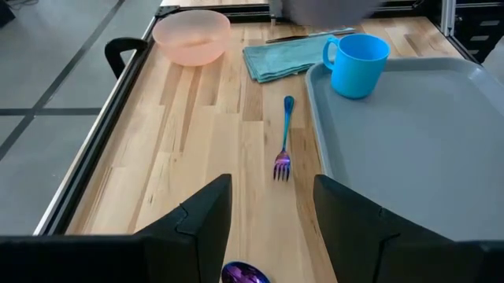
- What's the forward offset of the blue cup from the fingertips along the tool axis?
- Looks like 404 mm.
- Vertical offset of the handle located at (331, 40) w.r.t. gripper axis, gripper frame.
- Looks like 75 mm up.
- Which direction along the image's vertical axis must the gripper shift to point at the blue cup?
- Move the hand up.
- from the fingertips, is the spoon located at (233, 268) under 300 mm away
Yes or no?
- yes
- Find the left/right offset of the handle located at (331, 40) relative to the tips of the gripper.
- 134 mm to the right to line up with the handle located at (331, 40).
